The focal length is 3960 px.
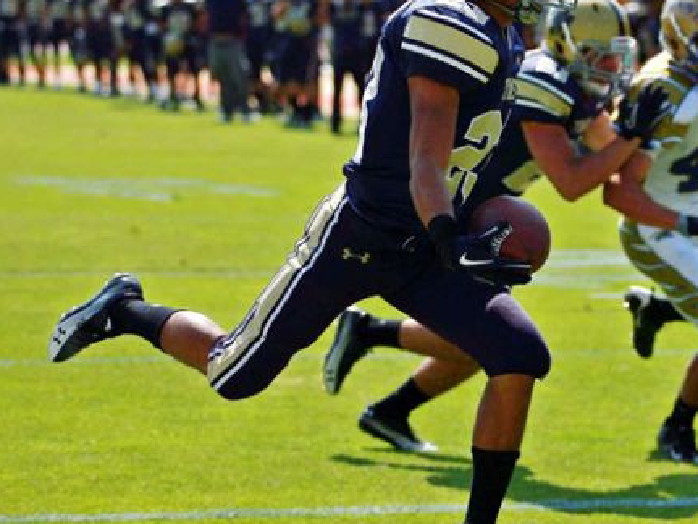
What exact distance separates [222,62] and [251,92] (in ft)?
17.1

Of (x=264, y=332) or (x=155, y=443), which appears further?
(x=155, y=443)

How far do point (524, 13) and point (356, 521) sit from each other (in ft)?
7.39

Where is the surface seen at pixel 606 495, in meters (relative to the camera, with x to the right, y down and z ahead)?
(0.80, 0.73, 12.34)

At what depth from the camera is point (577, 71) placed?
1359cm

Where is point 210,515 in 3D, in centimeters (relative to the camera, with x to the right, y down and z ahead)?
(-40, 74, 1156)

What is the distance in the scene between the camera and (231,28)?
4349 cm

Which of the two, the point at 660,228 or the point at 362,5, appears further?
the point at 362,5

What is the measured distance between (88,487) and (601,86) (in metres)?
2.61

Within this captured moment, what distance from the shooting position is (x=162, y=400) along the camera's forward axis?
15.0 meters

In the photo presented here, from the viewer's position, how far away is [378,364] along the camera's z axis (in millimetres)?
16739

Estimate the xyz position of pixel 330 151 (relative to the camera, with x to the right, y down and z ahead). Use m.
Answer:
(-0.17, -1.01, 36.12)

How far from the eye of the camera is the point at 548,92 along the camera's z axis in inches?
506

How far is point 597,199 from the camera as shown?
1158 inches

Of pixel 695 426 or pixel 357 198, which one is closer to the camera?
pixel 357 198

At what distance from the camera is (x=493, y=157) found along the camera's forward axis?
13.1 m

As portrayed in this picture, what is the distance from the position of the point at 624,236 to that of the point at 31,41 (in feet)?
152

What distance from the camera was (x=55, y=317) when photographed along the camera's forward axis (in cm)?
1825

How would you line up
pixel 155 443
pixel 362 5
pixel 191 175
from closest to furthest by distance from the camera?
pixel 155 443, pixel 191 175, pixel 362 5

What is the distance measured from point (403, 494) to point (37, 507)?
1228 mm

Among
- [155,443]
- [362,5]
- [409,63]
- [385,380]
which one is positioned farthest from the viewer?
[362,5]

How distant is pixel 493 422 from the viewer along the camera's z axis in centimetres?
949

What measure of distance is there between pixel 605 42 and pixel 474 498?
4.42 metres
